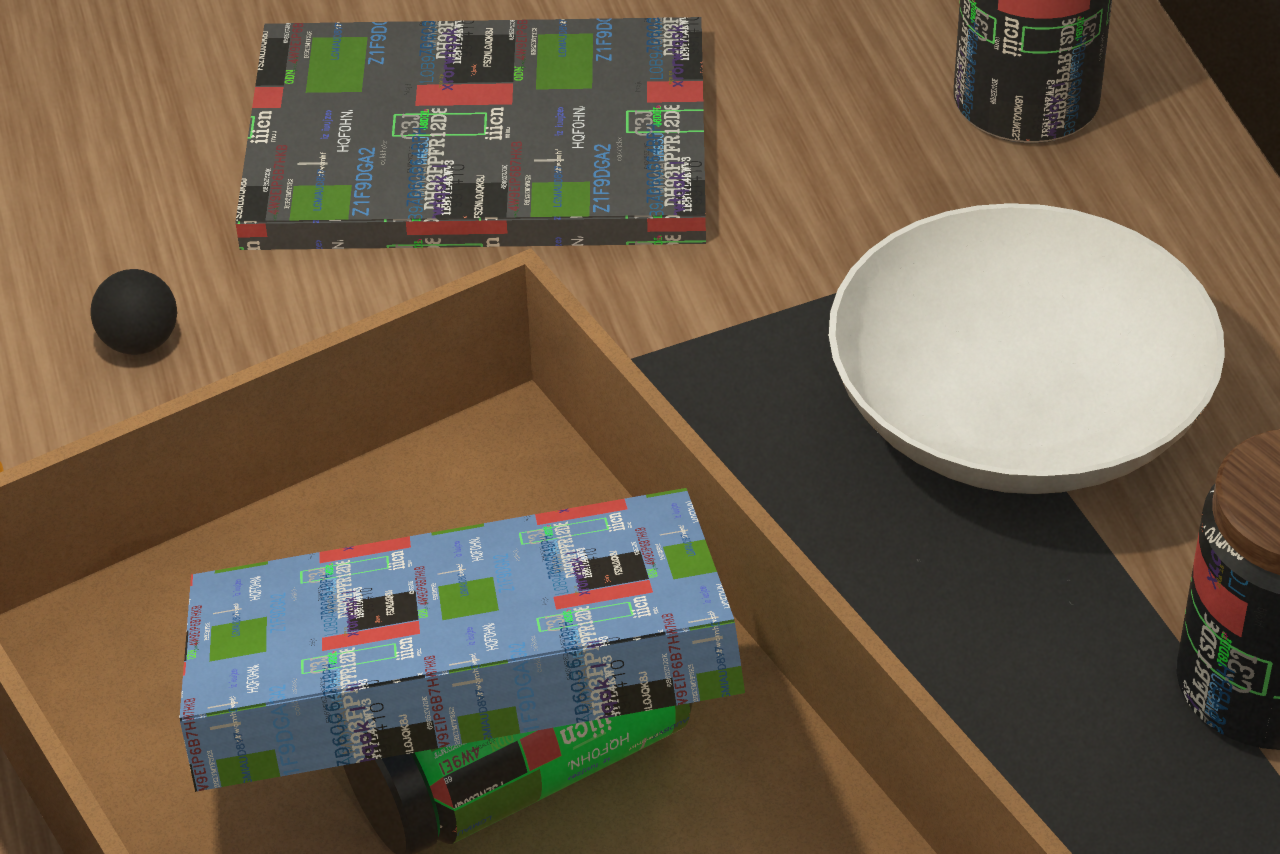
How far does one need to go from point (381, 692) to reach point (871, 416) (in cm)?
30.8

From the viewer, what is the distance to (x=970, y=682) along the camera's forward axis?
4.067ft

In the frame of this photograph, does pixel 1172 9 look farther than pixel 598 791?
Yes

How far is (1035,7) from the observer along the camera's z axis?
1.418m

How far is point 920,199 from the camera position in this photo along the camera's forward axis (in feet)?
4.774

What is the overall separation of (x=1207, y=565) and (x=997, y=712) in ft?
0.383

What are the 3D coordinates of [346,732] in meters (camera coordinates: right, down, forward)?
(-0.106, 0.110, 1.069)

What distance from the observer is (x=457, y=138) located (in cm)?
146.7

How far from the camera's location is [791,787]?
1.199 m

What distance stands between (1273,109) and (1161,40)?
15.74 inches

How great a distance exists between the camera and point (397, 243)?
1435 millimetres

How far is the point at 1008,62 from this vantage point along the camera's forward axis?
144.5 cm

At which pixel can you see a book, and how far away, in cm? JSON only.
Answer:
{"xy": [476, 135], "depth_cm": 146.8}

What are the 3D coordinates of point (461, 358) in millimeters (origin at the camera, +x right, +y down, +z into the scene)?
(-80, -31, 1332)

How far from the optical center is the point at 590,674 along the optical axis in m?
1.073

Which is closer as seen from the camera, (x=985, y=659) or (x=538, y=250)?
(x=985, y=659)

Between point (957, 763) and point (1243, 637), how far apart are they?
0.434 ft
